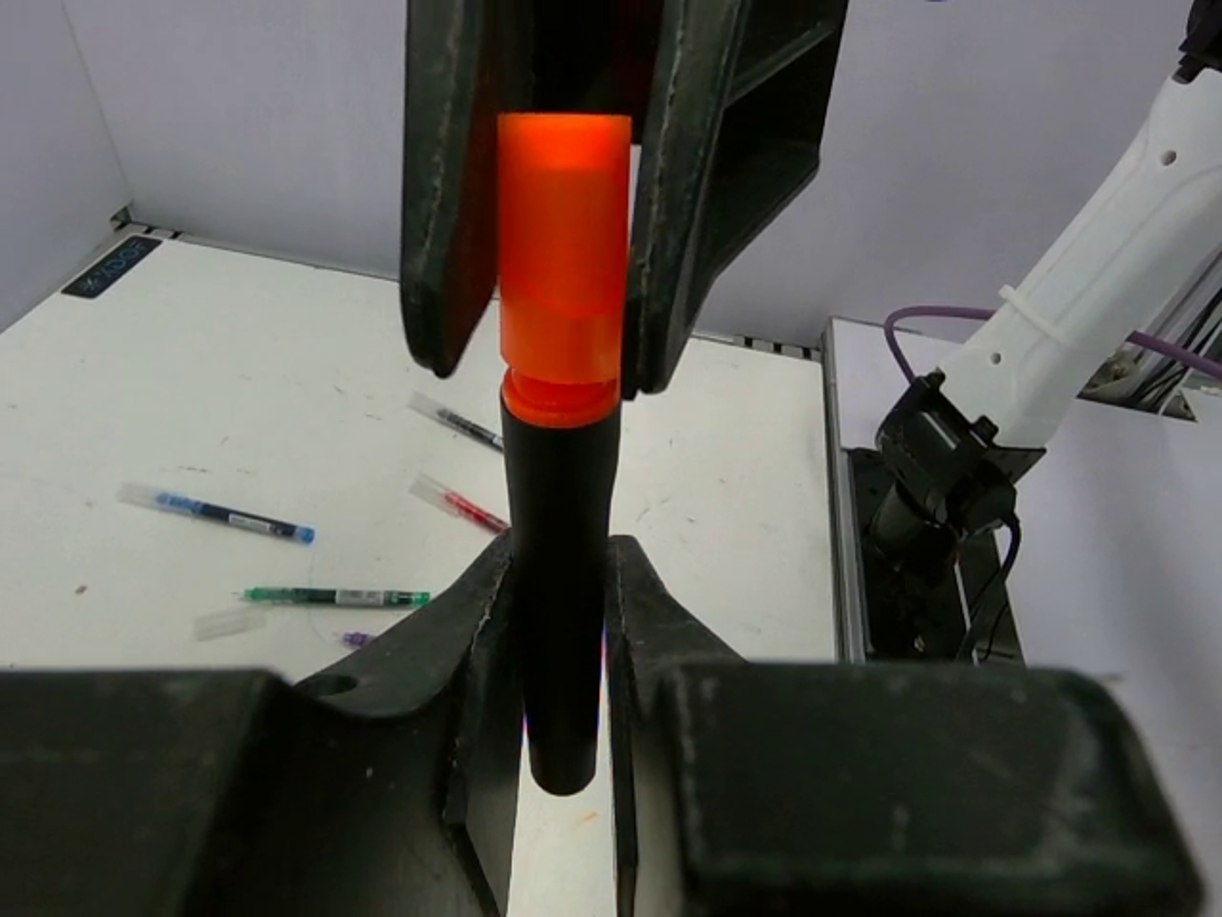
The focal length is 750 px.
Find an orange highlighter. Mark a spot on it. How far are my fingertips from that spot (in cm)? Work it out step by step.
Where the fingertips would meet: pixel (569, 550), depth ≈ 14.9 cm
Orange highlighter: pixel (562, 161), depth ≈ 8.3 cm
Ahead = object depth - fingertip depth = 8.3 - 14.9 = -6.6 cm
Right of the fingertips ≈ 0.2 cm
Down from the fingertips ≈ -5.0 cm
Straight-line distance = √(ahead² + right² + down²) = √((-6.6)² + 0.2² + (-5.0)²) = 8.3 cm
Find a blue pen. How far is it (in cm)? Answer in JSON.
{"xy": [142, 495], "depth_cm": 52.1}
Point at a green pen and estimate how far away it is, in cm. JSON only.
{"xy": [264, 593], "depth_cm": 47.4}
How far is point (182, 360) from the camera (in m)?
0.625
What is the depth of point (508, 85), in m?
0.093
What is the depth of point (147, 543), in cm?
49.5
